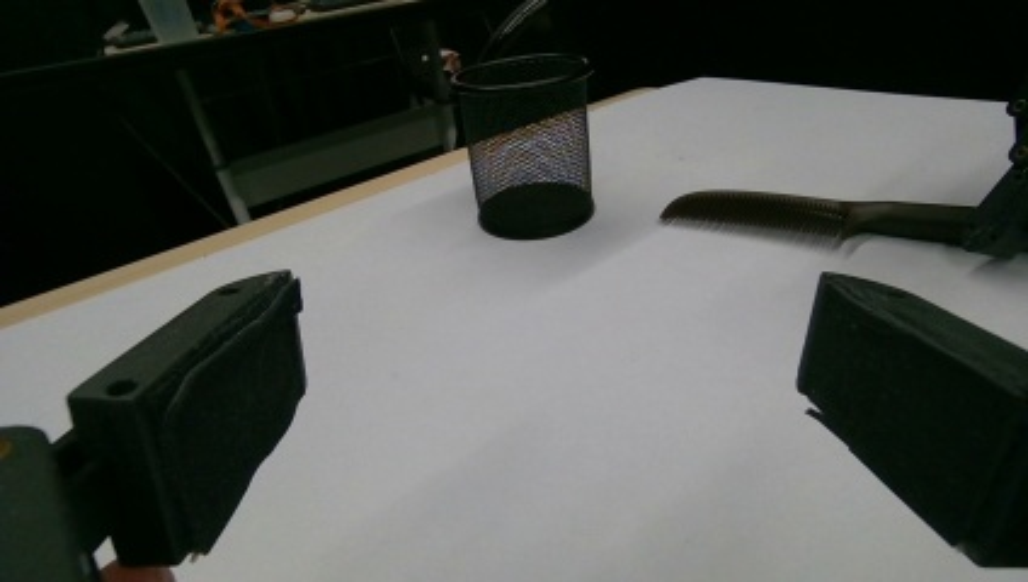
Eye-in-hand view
Prompt: To help someone find the comb, should I tell them to look right of the cup in the image?
Response: yes

Prompt: Would a small pan to the right move the comb closer to the edge of the picture?
Response: no

